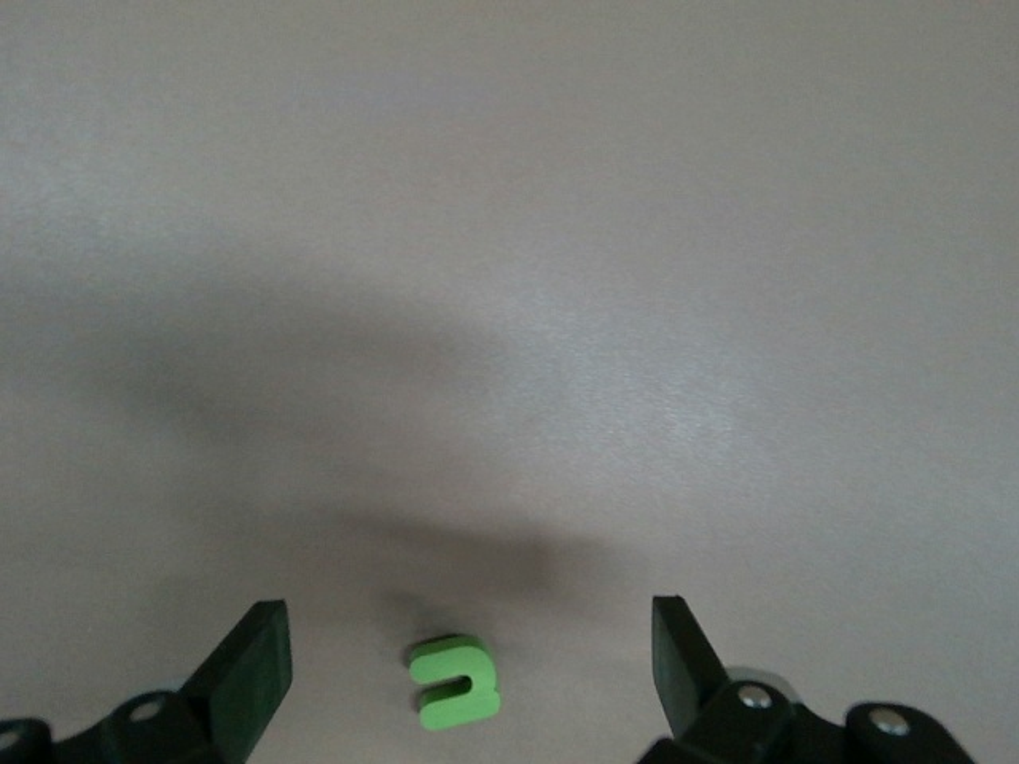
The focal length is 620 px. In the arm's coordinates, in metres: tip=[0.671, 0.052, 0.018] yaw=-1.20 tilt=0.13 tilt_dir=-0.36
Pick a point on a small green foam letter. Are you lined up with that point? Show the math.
Small green foam letter: pixel (457, 661)
Going straight down, the gripper lands at: (470, 580)
Gap right in the picture ≈ -0.004 m
Gap up in the picture ≈ -0.022 m
Picture right, in the arm's axes = (cos(yaw), sin(yaw)) = (cos(-1.20), sin(-1.20)) = (0.362, -0.932)
Picture up, in the arm's axes = (-sin(yaw), cos(yaw)) = (0.932, 0.362)
Move = gap right × picture right + gap up × picture up = -0.004 × (0.362, -0.932) + (-0.022) × (0.932, 0.362) = (-0.022, -0.004) m
Goal = tip + move = (0.671, 0.052) + (-0.022, -0.004) = (0.649, 0.048) m
Distance to move = √((-0.022)² + (-0.004)²) = 0.022 m
Lined up (within 0.02 m)? 0.022 ≥ 0.02, so no
